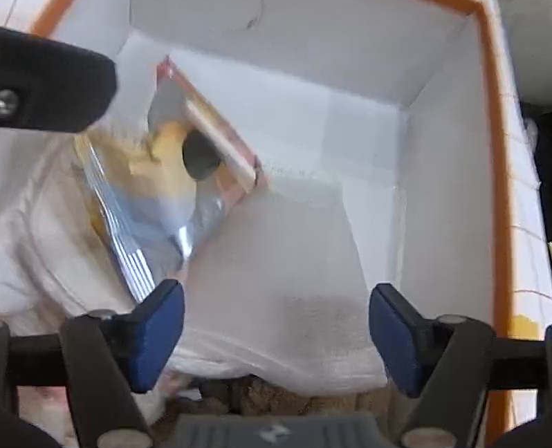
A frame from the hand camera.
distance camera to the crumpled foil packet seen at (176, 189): 20.0 centimetres
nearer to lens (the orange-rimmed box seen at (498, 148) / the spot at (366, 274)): the orange-rimmed box seen at (498, 148)
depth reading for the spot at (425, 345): 9.7 centimetres
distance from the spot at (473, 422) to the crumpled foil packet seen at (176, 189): 15.6 centimetres
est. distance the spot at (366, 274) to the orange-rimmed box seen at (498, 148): 11.4 centimetres
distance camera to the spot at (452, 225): 24.7 centimetres
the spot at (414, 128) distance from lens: 33.1 centimetres
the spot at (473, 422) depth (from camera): 6.4 centimetres
